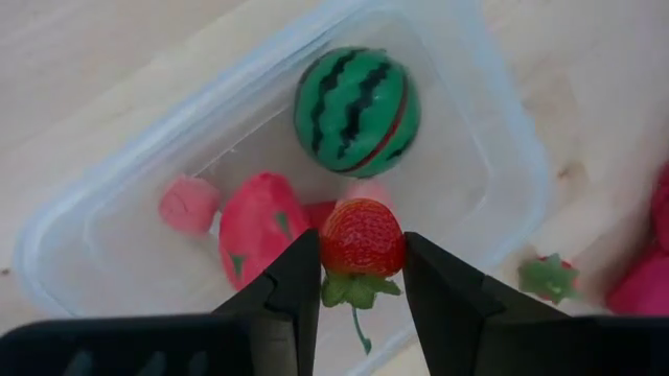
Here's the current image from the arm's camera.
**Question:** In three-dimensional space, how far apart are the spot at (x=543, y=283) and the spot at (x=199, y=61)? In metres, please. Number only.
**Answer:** 0.270

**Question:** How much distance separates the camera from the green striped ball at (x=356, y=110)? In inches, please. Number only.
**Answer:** 5.5

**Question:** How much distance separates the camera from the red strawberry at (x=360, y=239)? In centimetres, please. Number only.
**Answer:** 9.7

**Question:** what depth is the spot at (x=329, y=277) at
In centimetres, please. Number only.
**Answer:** 10.1

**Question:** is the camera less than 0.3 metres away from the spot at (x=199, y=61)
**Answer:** yep

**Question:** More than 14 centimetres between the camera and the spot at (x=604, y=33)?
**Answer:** yep

